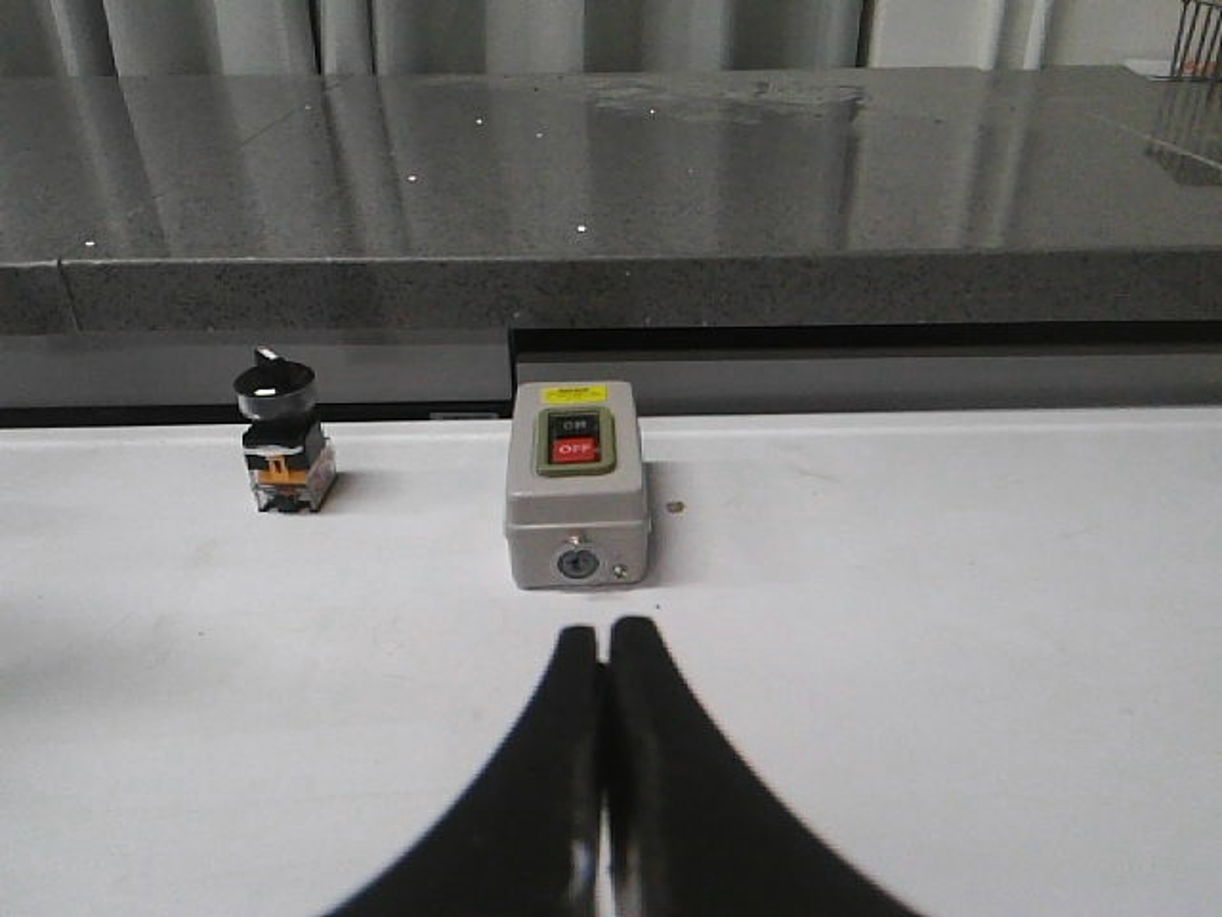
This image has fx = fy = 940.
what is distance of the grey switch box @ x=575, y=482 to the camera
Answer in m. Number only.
0.375
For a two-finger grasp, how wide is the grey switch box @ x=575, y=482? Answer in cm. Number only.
5.5
